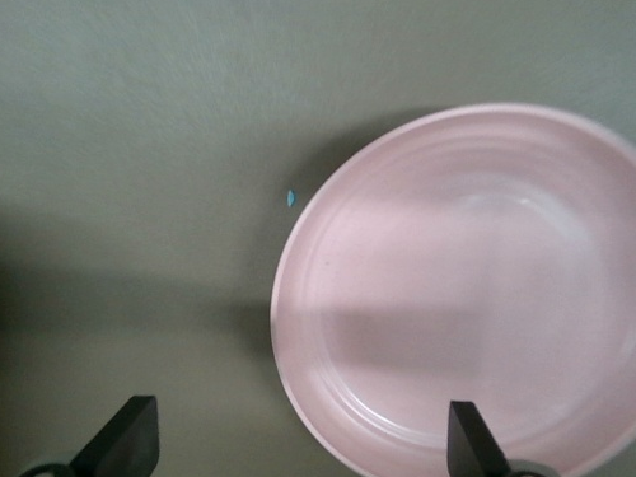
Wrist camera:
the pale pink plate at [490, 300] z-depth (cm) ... 25.6
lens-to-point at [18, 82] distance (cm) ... 23.4
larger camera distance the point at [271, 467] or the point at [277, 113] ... point at [271, 467]
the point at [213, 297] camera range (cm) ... 25.9
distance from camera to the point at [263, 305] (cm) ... 26.0
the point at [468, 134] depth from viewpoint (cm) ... 23.1
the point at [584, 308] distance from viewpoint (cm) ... 25.6
